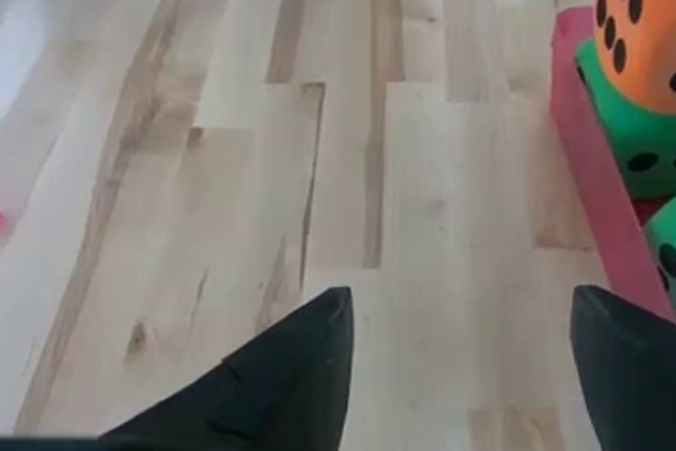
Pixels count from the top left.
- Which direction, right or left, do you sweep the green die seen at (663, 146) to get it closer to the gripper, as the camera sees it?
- left
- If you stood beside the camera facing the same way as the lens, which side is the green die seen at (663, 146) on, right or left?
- right
